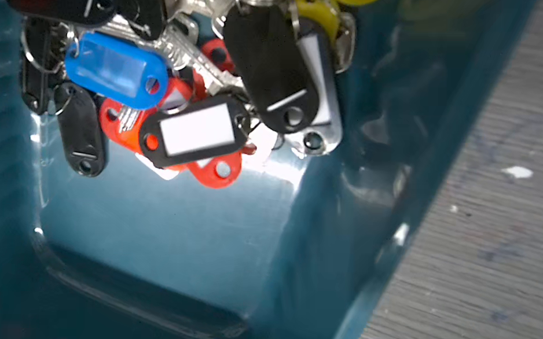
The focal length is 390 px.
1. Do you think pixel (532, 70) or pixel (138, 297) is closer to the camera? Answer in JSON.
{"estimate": "pixel (532, 70)"}
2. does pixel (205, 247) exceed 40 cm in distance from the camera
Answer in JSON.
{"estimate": false}
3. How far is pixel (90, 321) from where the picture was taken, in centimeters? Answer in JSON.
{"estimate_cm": 20.7}
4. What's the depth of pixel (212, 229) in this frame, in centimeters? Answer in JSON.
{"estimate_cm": 19.2}
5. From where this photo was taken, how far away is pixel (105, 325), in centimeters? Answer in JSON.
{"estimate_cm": 20.9}
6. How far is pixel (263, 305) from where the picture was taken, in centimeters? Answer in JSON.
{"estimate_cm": 20.6}
